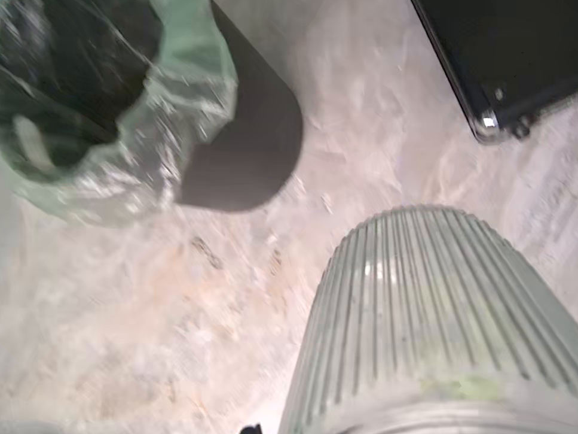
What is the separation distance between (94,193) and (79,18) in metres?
0.212

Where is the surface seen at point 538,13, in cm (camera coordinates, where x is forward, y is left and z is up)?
(34.7, -21.1, 16.0)

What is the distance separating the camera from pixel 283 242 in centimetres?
47.7

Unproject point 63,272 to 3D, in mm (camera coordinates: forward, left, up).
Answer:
(595, 339, -77)

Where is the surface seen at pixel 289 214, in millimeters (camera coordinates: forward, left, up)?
(477, -1, 3)

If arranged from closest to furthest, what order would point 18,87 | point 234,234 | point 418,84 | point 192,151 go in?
point 192,151 → point 18,87 → point 418,84 → point 234,234

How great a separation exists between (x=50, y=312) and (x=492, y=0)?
66.6 centimetres

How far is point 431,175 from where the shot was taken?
16.74 inches

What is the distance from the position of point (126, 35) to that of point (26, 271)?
406mm

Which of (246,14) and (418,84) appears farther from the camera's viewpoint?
(246,14)

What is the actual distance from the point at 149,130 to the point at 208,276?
0.923 ft

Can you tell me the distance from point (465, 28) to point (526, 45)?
52mm

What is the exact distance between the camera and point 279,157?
0.439 meters

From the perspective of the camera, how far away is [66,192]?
270 millimetres

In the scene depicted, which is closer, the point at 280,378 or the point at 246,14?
the point at 280,378

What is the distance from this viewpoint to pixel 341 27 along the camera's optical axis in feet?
1.559

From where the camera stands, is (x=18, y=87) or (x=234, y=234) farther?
(x=234, y=234)

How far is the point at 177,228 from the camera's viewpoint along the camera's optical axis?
1.739 ft

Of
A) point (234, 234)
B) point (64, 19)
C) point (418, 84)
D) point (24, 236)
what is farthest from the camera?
point (24, 236)

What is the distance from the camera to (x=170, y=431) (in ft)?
1.655

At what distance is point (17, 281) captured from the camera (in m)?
0.628

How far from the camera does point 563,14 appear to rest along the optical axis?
0.341 metres

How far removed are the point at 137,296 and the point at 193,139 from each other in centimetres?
34.1
